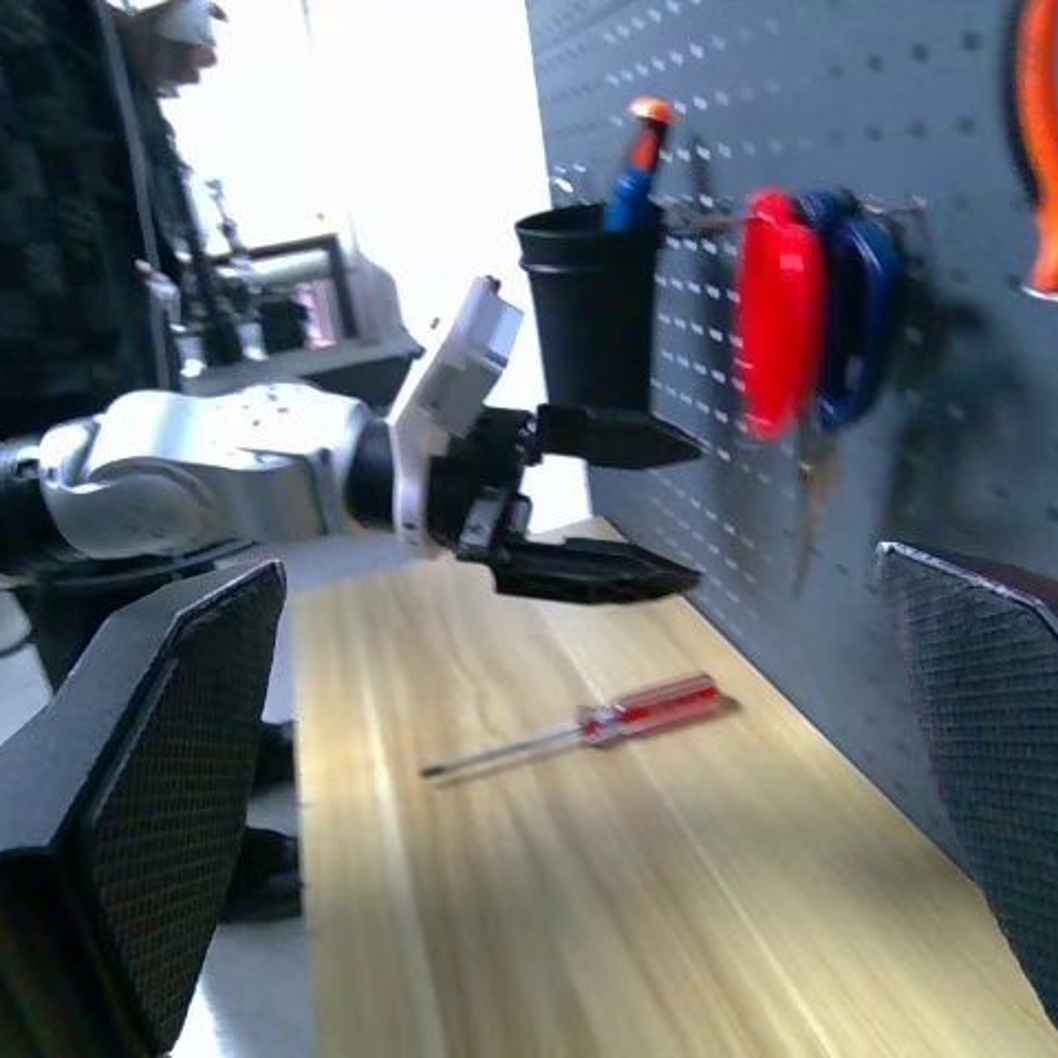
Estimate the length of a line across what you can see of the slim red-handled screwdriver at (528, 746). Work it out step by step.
True size ~ 17.1 cm
Edge pixels: (427, 777), (716, 689)
Size in pixels = sqrt((716 - 427)**2 + (777 - 689)**2) = 302 px
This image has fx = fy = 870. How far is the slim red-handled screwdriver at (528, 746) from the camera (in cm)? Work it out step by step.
Depth = focal length * true size / size in pixels = 870 * 17.1 / 302 = 49.3 cm
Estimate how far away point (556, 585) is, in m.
0.363
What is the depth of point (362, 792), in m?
0.473
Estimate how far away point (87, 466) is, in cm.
35.6
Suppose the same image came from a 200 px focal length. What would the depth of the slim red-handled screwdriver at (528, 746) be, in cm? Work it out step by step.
Depth = focal length * true size / size in pixels = 200 * 17.1 / 302 = 11.3 cm
